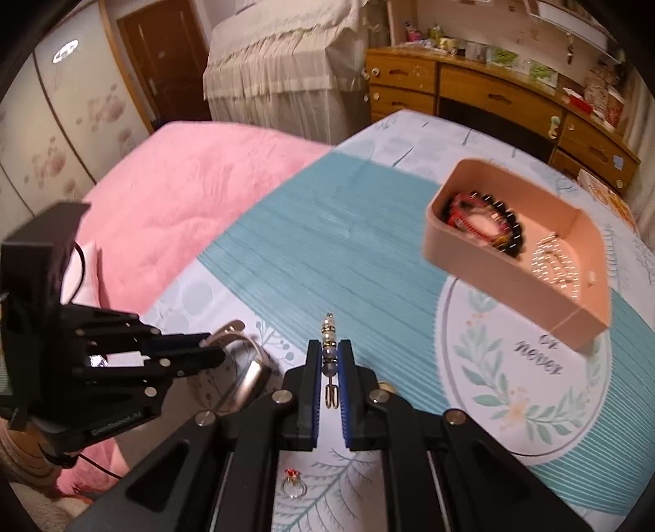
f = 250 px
closest to lens, the beaded earring at (330,347) or the surface at (353,176):
The beaded earring at (330,347).
sensor-to-surface at (518,420) distance:
11.8 centimetres.
Distance (the beaded earring at (330,347), the surface at (353,176)):
22.4 centimetres.
the surface at (298,406) camera depth:
7.6 centimetres.
